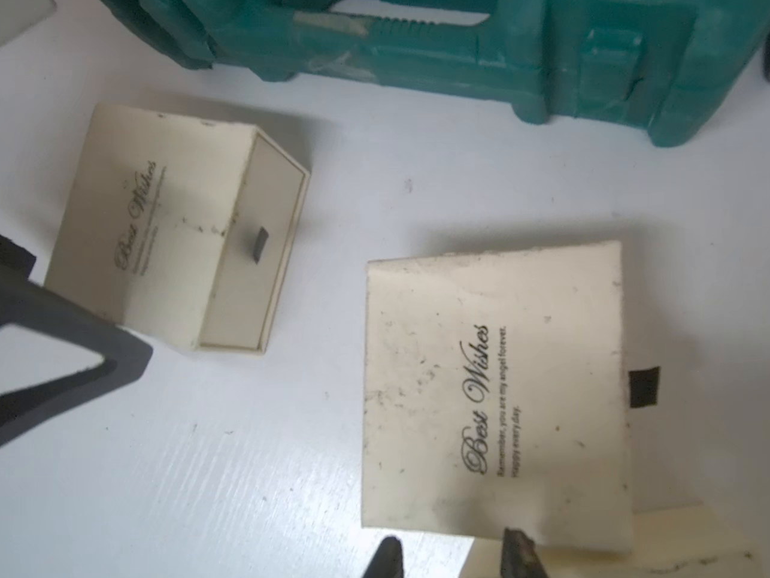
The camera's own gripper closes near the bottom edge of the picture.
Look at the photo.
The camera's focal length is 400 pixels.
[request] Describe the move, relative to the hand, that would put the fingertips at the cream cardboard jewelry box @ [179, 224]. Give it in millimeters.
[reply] 95mm left, then 56mm up, then 83mm forward
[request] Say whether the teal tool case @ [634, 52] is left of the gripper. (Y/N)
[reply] N
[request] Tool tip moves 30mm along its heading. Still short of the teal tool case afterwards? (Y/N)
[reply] Y
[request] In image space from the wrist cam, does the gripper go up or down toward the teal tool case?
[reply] up
